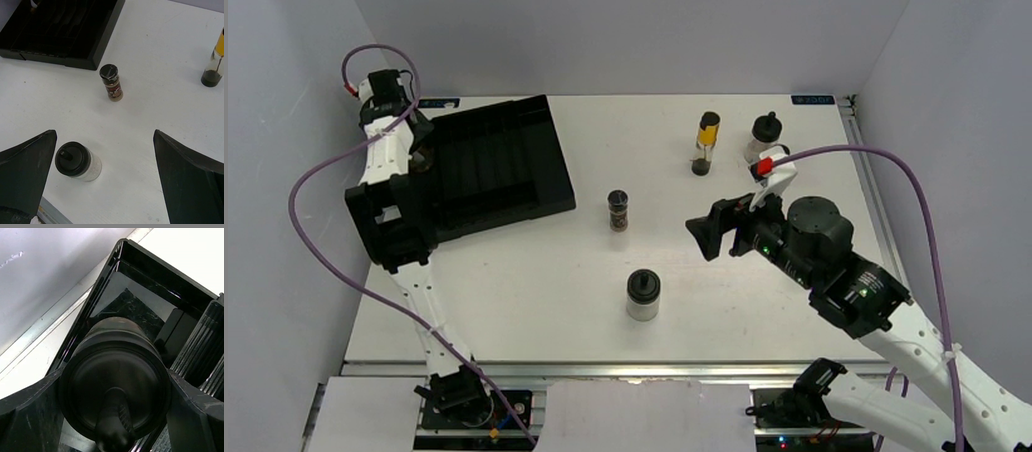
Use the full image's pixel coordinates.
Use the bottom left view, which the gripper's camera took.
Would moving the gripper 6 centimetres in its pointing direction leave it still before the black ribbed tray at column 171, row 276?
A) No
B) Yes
B)
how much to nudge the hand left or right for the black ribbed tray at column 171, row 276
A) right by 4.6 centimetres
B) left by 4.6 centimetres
A)
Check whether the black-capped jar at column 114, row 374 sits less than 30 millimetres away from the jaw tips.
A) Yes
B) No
B)
